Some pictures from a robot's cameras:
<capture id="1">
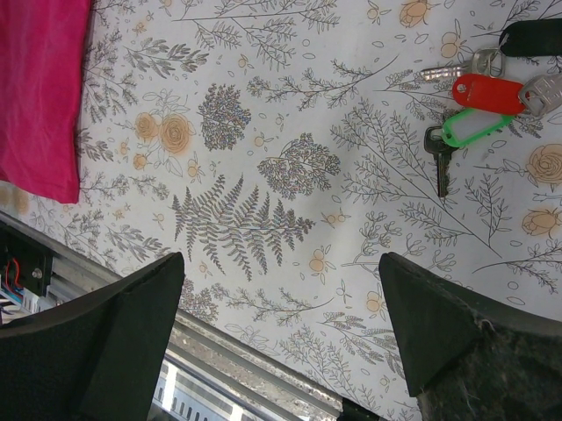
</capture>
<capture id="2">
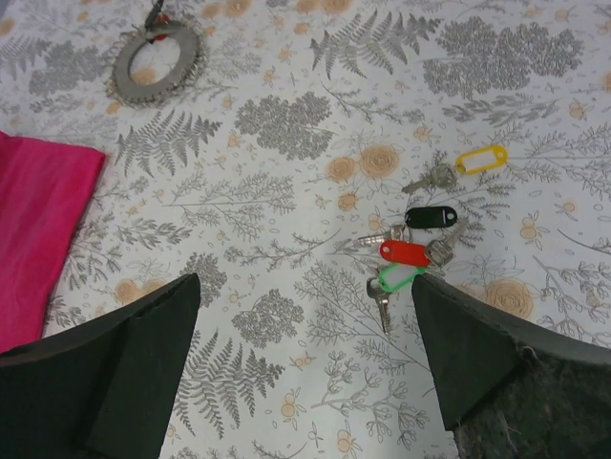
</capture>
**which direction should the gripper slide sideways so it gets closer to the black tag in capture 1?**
right

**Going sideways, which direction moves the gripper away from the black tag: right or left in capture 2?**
left

